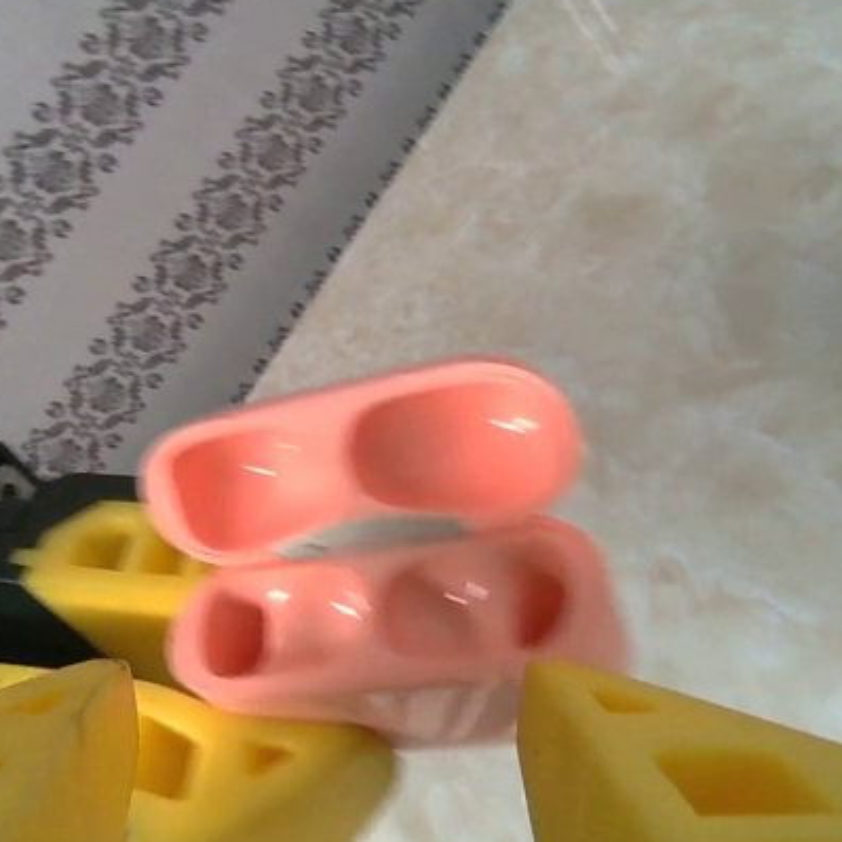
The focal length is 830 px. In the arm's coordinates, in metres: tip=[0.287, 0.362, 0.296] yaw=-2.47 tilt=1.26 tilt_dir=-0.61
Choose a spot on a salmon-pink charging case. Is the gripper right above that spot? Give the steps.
Salmon-pink charging case: at (410, 642)
Spot straight below the gripper: (400, 728)
Offset right in the picture ~ 0.005 m
Offset up in the picture ~ 0.008 m
Picture right, in the arm's axes = (cos(yaw), sin(yaw)) = (cos(-2.47), sin(-2.47)) = (-0.783, -0.622)
Picture up, in the arm's axes = (-sin(yaw), cos(yaw)) = (0.622, -0.783)
Move = offset right * picture right + offset up * picture up = 0.005 * (-0.783, -0.622) + 0.008 * (0.622, -0.783) = (0.001, -0.009) m
Goal = tip + move = (0.287, 0.362) + (0.001, -0.009) = (0.288, 0.353) m
Distance to move = sqrt(0.001**2 + (-0.009)**2) = 0.009 m
Lined up (within 0.02 m)? 0.009 < 0.02, so yes
